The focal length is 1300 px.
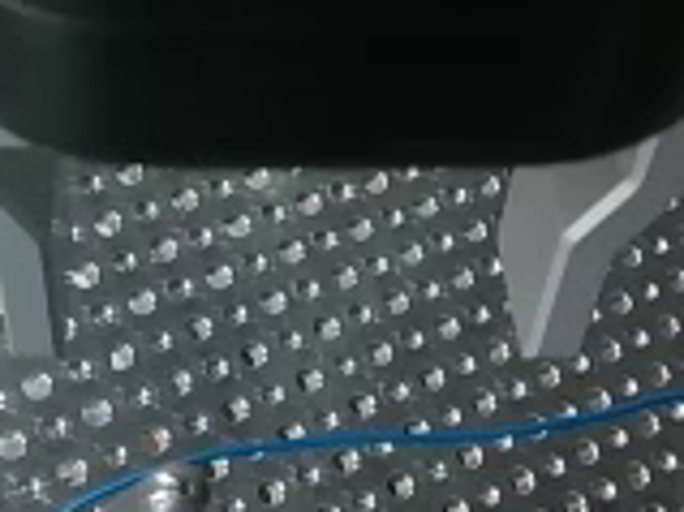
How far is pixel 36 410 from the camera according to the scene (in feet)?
1.236

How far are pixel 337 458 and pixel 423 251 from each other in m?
0.083

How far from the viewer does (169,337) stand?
404 millimetres

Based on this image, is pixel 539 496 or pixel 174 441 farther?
pixel 539 496

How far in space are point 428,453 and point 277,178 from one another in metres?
0.104

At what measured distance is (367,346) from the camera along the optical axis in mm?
433

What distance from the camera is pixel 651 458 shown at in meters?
0.461

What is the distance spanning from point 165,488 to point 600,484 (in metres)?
0.253

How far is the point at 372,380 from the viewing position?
0.428 m

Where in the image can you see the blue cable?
[561,419]

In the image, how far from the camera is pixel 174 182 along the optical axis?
0.427 meters

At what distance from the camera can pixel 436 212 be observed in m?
0.464

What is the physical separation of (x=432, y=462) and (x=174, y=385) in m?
0.088

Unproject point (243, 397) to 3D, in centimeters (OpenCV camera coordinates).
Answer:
(-3.1, 4.4, 40.6)

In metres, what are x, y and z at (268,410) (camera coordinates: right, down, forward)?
(-0.023, 0.049, 0.408)

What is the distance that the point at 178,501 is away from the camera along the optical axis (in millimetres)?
226
